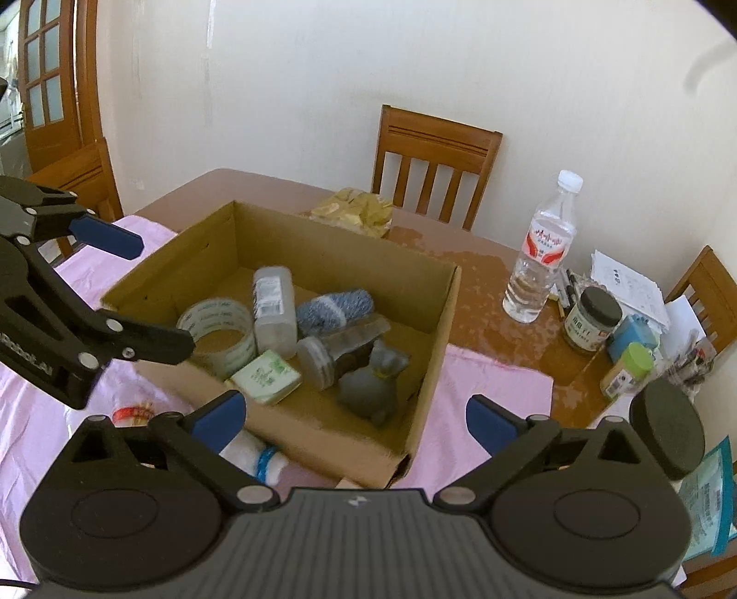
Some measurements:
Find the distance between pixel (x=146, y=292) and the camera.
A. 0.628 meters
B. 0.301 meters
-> B. 0.301 meters
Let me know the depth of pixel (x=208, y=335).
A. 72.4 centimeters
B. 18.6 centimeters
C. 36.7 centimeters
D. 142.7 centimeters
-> C. 36.7 centimeters
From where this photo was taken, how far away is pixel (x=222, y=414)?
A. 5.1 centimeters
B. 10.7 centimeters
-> B. 10.7 centimeters
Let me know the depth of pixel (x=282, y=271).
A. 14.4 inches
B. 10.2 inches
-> A. 14.4 inches
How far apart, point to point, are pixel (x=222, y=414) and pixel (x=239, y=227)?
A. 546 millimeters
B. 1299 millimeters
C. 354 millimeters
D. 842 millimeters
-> C. 354 millimeters
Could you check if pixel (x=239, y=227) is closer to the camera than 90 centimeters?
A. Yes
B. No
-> A. Yes
